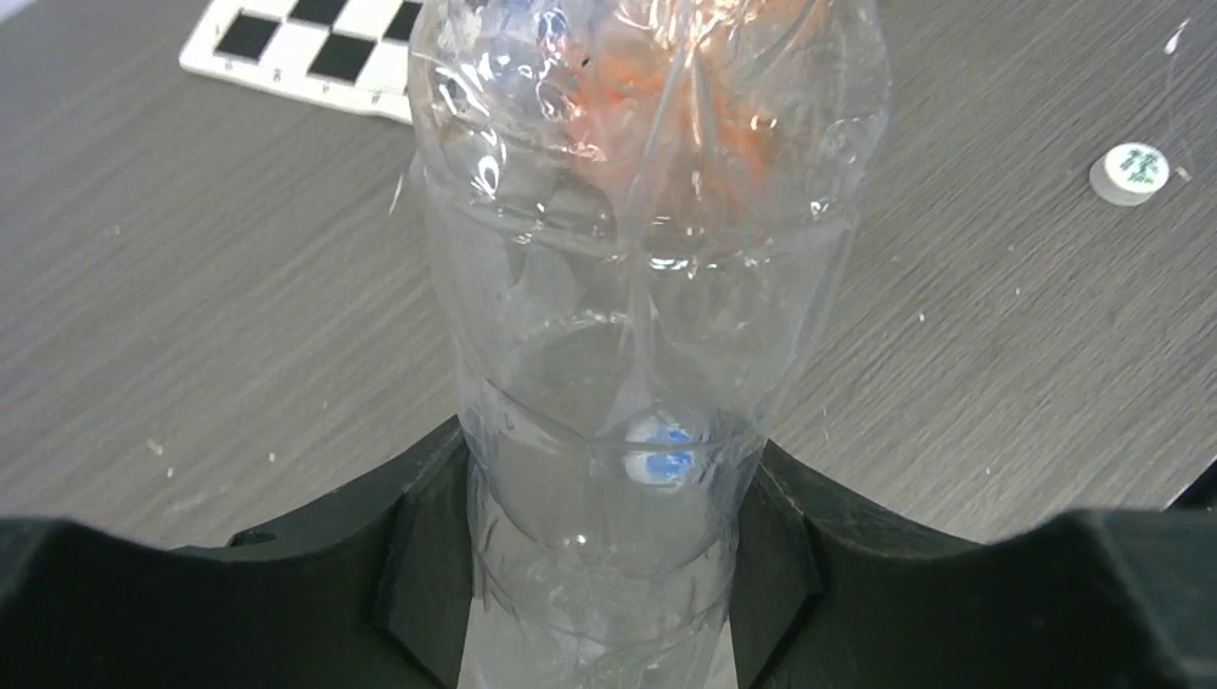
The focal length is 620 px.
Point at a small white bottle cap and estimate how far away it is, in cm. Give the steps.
Location: (1130, 172)
Endpoints: (1110, 151), (1149, 197)
Size in pixels = √((1149 - 1110)² + (197 - 151)²) = 60 px
Physical size ≈ 2.9 cm
Depth = focal length · physical size / size in pixels = 620 · 2.9 / 60 = 30.0 cm
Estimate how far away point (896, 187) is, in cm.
33.0
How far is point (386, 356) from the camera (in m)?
0.328
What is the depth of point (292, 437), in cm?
31.8
